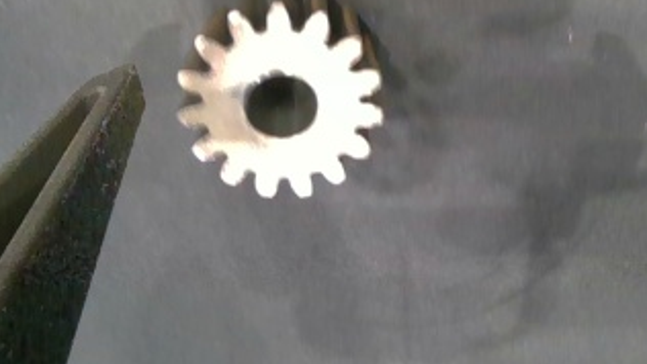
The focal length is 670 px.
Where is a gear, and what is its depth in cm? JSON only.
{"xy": [287, 113], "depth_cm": 14.4}
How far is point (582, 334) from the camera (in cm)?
19.7
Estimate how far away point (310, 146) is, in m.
0.140
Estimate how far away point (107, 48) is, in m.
0.153
